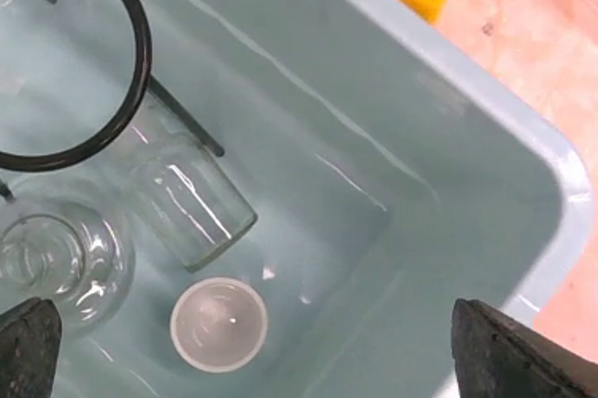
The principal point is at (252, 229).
Prompt: Determine the vector, in cm, from the camera's origin to the small white cup, with components along x right, y down, z forward.
Response: (-1.7, 4.5, 36.0)

